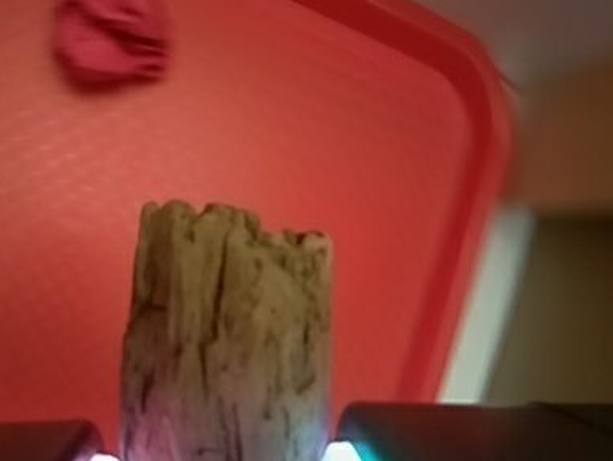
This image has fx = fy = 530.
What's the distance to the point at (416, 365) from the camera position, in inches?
around 12.2 inches
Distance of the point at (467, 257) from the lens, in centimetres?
around 31.8 centimetres
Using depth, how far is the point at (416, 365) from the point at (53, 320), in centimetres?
around 19.9 centimetres
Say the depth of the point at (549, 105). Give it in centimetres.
around 33.3 centimetres
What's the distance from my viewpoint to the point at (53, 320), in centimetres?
around 23.8 centimetres
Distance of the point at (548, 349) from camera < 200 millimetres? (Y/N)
N
